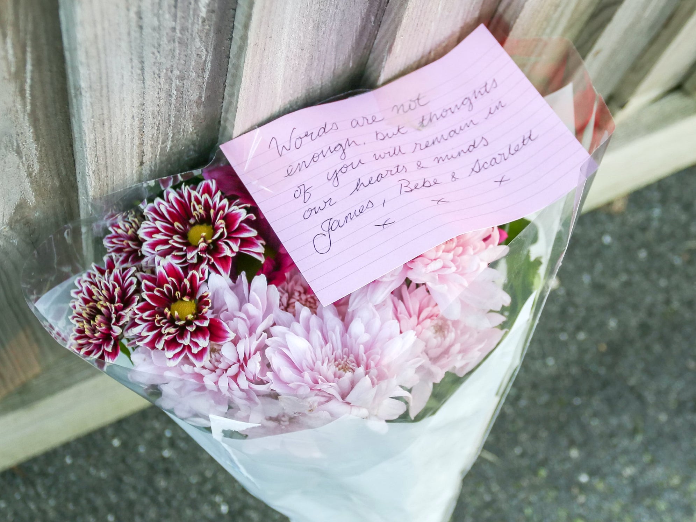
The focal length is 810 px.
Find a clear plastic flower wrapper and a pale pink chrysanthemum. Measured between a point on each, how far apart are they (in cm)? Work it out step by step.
Clear plastic flower wrapper: at (307, 357), depth ≈ 35.1 cm
Pale pink chrysanthemum: at (344, 361), depth ≈ 35.8 cm
Gap across the image ≈ 1.6 cm
Depth gap = 35.8 - 35.1 = 0.7 cm
Total distance = √(gap across the image² + depth gap²) = √(1.6² + 0.7²) = 1.7 cm
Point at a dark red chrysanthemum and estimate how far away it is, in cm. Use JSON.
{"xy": [199, 230], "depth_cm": 37.5}
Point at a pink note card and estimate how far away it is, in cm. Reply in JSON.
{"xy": [407, 164], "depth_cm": 41.2}
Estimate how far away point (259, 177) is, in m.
0.399
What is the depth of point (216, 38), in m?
0.362
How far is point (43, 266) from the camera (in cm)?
39.9
